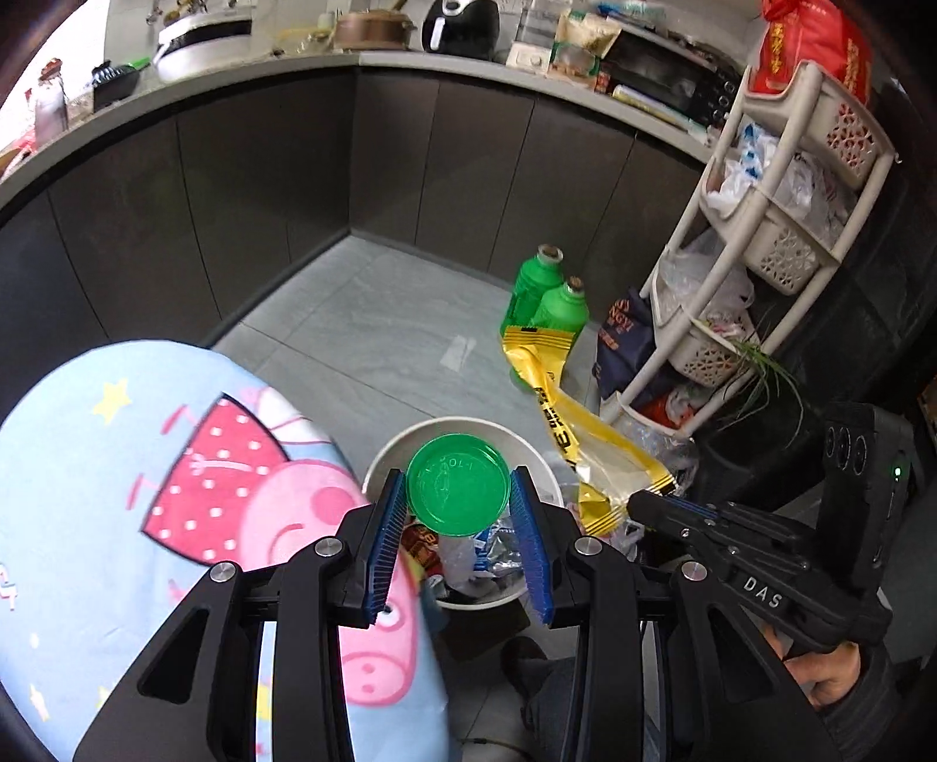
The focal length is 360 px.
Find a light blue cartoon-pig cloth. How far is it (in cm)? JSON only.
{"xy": [193, 485], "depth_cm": 19.2}
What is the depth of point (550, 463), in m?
0.837
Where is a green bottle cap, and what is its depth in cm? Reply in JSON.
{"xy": [457, 477], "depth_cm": 13.4}
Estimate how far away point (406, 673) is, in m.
0.157
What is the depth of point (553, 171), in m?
0.904
